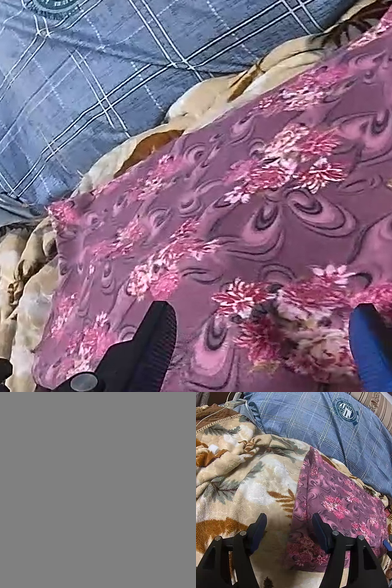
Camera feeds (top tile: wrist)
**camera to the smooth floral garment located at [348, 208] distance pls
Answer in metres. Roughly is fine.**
0.16

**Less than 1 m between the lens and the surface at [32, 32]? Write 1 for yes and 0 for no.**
1

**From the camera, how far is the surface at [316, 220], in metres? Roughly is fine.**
0.16

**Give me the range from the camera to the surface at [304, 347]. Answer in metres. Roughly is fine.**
0.13

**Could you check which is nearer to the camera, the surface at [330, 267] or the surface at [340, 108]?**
surface at [330, 267]

